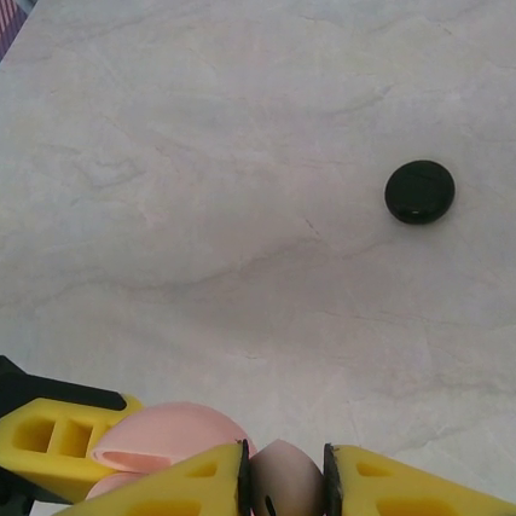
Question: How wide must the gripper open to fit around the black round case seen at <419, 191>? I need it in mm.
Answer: Approximately 49 millimetres

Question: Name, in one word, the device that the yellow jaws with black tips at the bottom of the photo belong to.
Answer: Gripper

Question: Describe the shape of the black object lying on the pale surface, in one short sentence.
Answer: It is round, like a disc with smooth edges.

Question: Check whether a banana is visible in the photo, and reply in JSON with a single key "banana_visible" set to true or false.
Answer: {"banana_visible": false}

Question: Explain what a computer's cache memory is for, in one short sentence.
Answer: Cache memory keeps frequently used data close to the processor so it can be accessed quickly.

